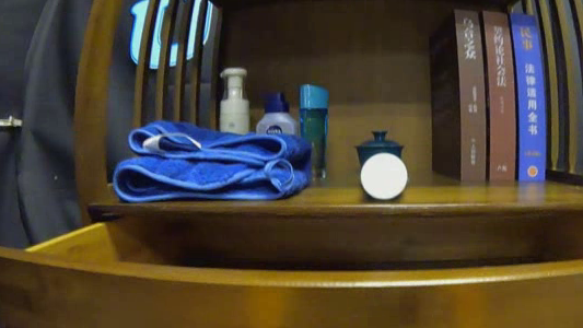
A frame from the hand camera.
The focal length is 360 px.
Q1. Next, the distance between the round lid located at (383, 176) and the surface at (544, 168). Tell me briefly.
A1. 26.9cm

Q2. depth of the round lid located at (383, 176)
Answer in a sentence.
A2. Its depth is about 27.8cm.

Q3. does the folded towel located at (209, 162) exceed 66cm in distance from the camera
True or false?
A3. False.

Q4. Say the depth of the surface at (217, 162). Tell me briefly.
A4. Close to 31.3cm.

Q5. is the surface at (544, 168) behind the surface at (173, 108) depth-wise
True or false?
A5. False.

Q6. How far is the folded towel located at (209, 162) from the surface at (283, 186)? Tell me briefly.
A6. About 7.2cm, straight-line.

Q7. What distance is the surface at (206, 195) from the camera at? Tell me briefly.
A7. About 30.1cm.

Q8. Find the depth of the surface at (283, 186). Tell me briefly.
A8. Roughly 29.9cm from the viewpoint.

